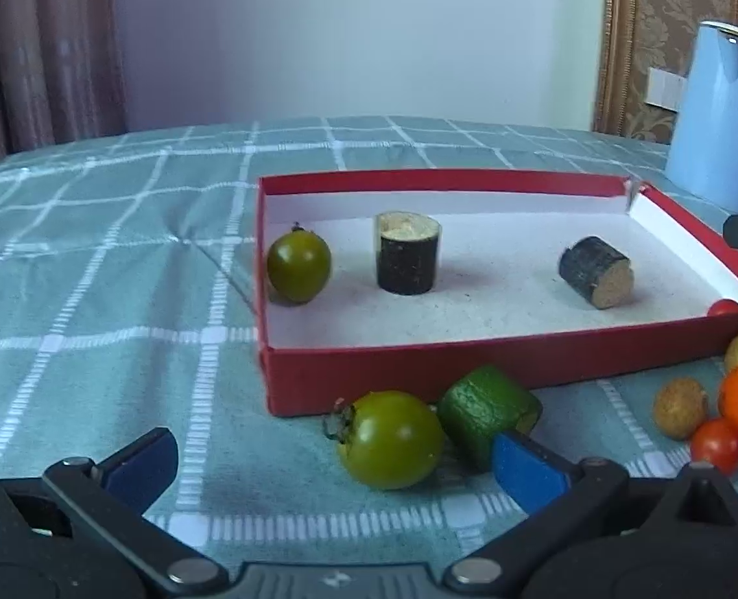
Verify: the surface at (285, 391) has smaller depth from the camera than the surface at (262, 510). Yes or no?
Answer:
no
How big is the depth gap between the surface at (96, 412) and the surface at (598, 487)? Use inches. Reply in plain English.
Answer:
The surface at (96, 412) is 3.6 inches farther back.
From this vantage point, how far off is the surface at (165, 0)? Use inches. Reply in plain English.
Answer:
Looks like 39.3 inches.
